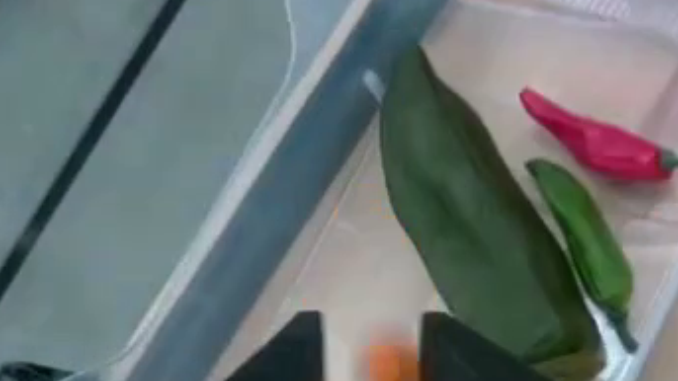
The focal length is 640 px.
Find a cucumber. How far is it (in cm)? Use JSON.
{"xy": [489, 247], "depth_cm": 18.9}
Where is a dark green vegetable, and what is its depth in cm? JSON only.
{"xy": [597, 257], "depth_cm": 19.2}
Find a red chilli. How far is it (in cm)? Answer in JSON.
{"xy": [611, 151], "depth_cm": 20.7}
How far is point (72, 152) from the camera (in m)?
1.740
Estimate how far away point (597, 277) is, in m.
0.190
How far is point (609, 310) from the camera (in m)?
0.190
